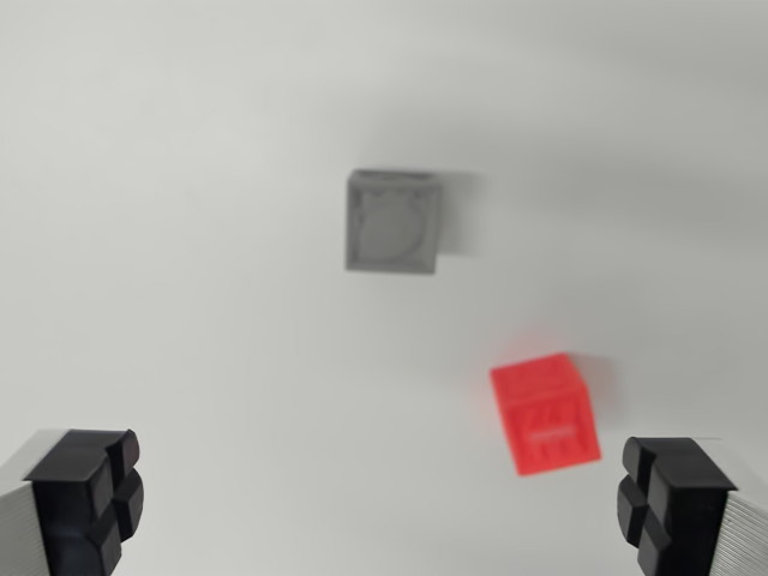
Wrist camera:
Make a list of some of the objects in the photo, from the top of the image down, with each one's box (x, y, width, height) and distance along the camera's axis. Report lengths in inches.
1. gray cube: [347, 170, 95, 104], 13.7 in
2. red cube: [491, 354, 109, 121], 15.0 in

